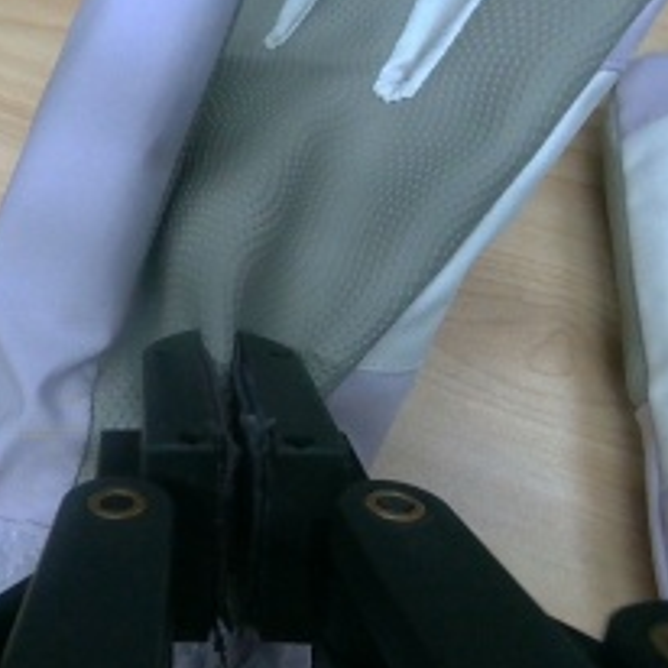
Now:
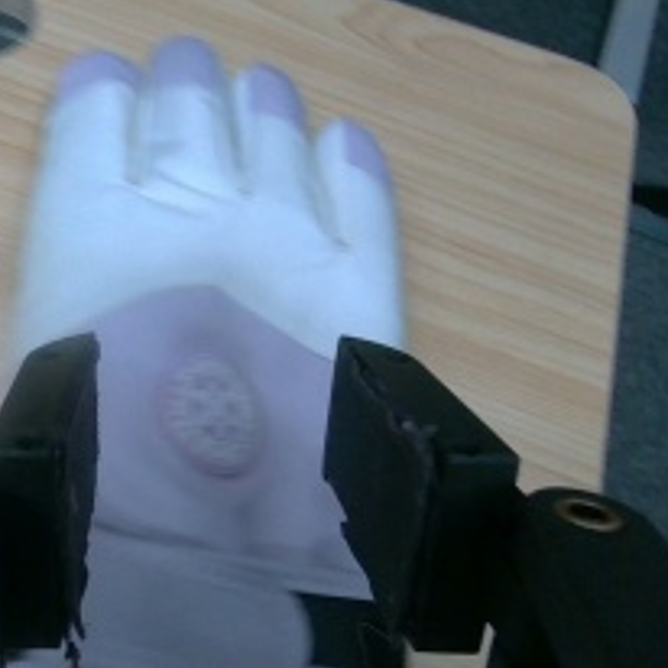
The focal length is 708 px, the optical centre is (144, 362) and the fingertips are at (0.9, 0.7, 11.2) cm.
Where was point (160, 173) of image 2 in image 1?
out of view
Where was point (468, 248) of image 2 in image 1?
out of view
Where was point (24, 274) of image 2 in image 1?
[660, 351]
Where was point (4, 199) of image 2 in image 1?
[541, 239]
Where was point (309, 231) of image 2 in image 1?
out of view
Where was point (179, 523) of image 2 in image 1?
out of view
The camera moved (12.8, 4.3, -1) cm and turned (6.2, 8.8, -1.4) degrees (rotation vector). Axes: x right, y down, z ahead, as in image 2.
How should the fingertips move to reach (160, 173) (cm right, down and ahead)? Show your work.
Match in image 1: out of view, so can't triangulate
Depth by eye: about 19.0 cm
Right of the camera = (x - centre x) * depth / focal length = (160 - 144) * 19.0 / 708 = 0.4 cm
Down from the camera = (y - centre y) * depth / focal length = (173 - 362) * 19.0 / 708 = -5.1 cm
From the fingertips = (right, down, depth) - fingertips = (0.4, -5.1, 19.0) - (0.9, 0.7, 11.2) = (-0.5, -5.8, 7.8) cm
Between the fingers? no
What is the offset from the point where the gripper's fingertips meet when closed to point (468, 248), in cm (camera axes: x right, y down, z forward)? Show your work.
Match in image 1: out of view, so can't triangulate
Depth by eye: about 23.7 cm
Right of the camera = (x - centre x) * depth / focal length = (468 - 144) * 23.7 / 708 = 10.8 cm
Down from the camera = (y - centre y) * depth / focal length = (248 - 362) * 23.7 / 708 = -3.8 cm
From the fingertips = (right, down, depth) - fingertips = (10.8, -3.8, 23.7) - (0.9, 0.7, 11.2) = (9.9, -4.5, 12.5) cm
Between the fingers? no
